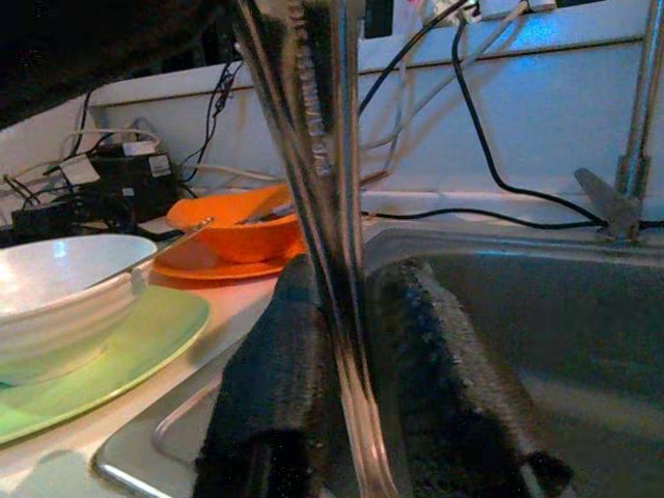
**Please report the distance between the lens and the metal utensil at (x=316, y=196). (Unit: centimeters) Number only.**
7.5

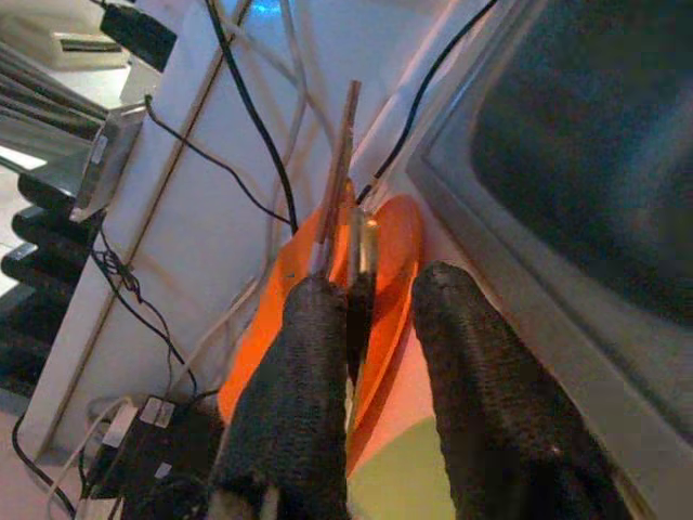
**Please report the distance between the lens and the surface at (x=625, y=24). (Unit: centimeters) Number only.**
33.9

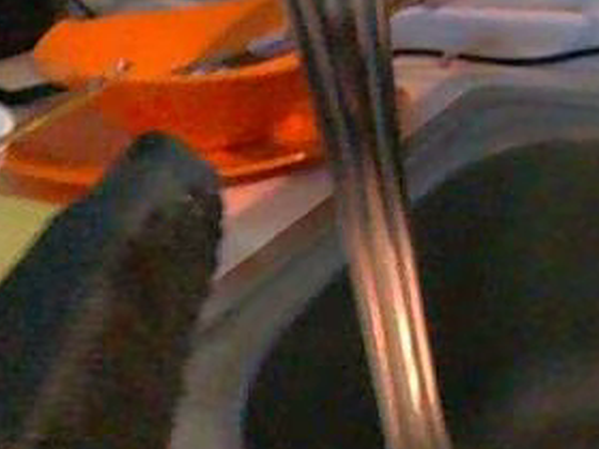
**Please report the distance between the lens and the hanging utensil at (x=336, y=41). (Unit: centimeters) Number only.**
8.9

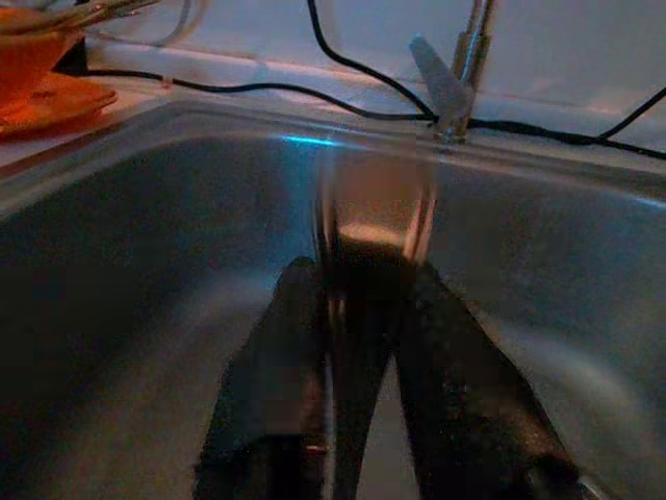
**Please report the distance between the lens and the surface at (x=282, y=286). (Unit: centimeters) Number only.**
8.0

